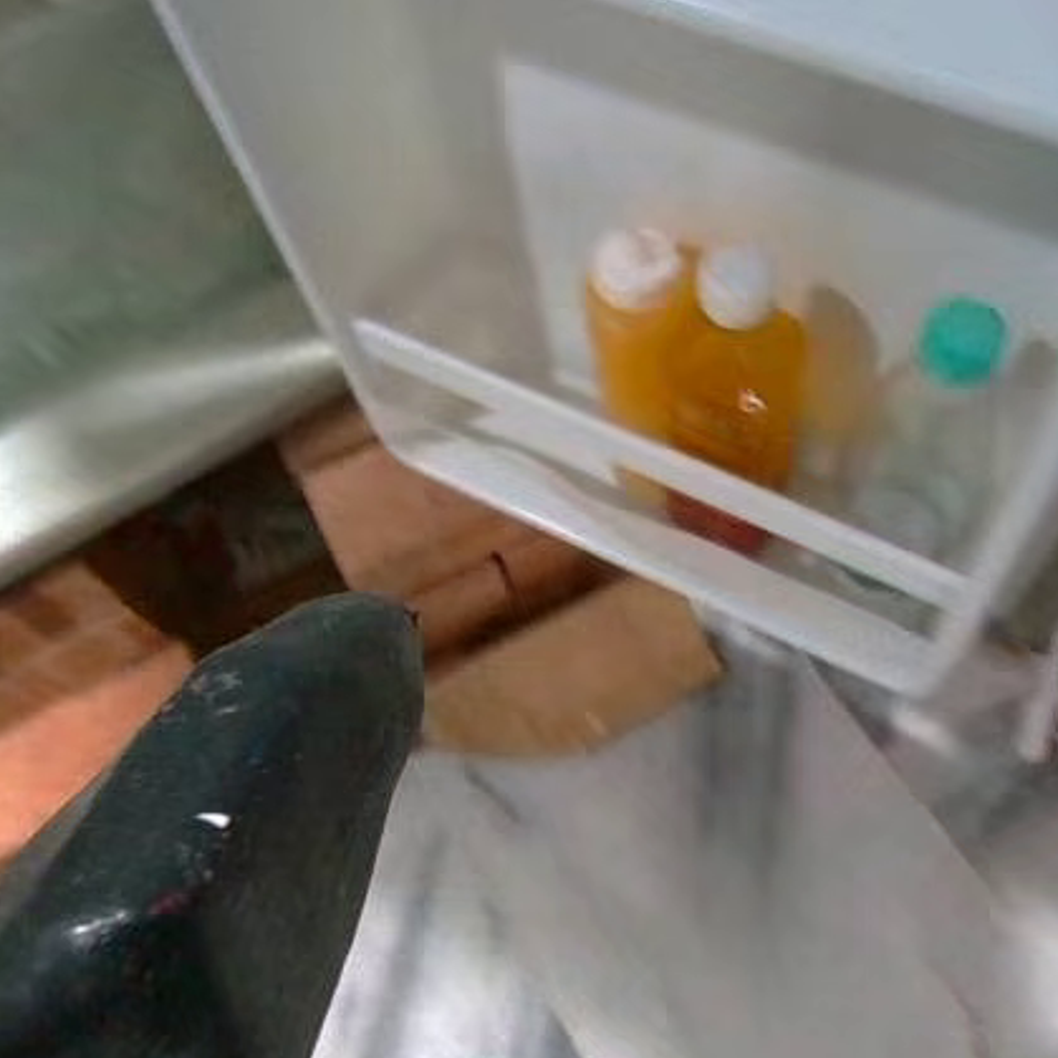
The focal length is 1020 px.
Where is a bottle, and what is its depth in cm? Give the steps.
Position in the image: (922, 496)
Edges: (885, 408), (995, 439)
Size in the image = sqrt((995 - 885)^2 + (439 - 408)^2) = 114 px
Physical size: about 4.9 cm
Depth = focal length * physical size / size in the image = 1020 * 4.9 / 114 = 43.8 cm
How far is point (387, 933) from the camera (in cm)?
77.3
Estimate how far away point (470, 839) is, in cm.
79.7
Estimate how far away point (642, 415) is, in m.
0.488
